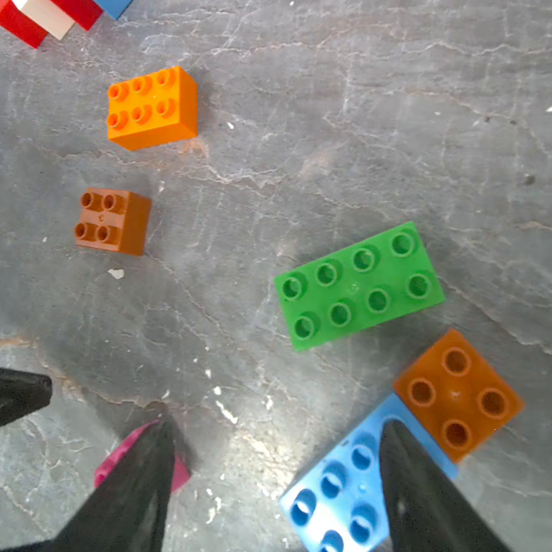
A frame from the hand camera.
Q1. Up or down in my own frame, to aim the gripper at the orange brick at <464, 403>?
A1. Down

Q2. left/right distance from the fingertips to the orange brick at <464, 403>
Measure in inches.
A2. Right by 2.7 in

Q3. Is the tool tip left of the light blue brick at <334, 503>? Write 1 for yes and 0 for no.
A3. 1

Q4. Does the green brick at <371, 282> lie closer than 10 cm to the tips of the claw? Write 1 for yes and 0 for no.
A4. 1

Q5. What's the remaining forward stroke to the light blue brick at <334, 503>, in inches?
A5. Approx. 0.9 in

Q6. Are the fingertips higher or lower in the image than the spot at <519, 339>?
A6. Lower

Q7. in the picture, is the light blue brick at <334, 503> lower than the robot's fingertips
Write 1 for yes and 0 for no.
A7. 1

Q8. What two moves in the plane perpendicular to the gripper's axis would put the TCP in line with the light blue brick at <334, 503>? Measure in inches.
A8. Right by 0.9 in; down by 2.6 in

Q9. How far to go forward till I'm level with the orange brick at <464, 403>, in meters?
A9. Approx. 0.032 m

